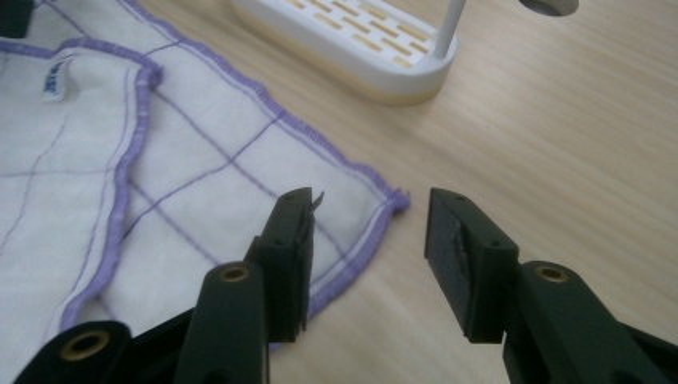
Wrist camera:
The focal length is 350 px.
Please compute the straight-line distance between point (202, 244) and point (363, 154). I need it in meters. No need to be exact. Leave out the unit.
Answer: 0.10
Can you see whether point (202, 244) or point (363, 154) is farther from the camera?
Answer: point (363, 154)
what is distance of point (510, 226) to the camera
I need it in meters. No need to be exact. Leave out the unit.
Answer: 0.18
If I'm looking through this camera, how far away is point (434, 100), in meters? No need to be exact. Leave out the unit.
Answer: 0.22
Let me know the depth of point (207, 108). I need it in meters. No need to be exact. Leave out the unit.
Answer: 0.21
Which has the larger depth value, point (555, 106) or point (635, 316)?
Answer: point (555, 106)
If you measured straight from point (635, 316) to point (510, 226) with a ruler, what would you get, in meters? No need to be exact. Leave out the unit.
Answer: 0.06
